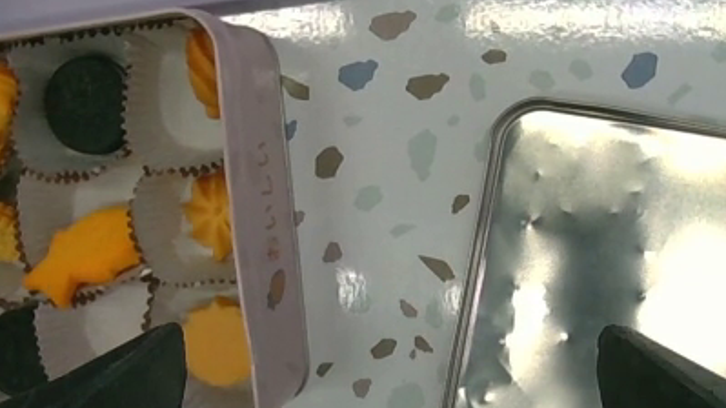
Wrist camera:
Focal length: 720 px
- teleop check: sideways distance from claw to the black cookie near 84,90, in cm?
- 14.5 cm to the left
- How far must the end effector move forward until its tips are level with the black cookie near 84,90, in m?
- 0.191 m
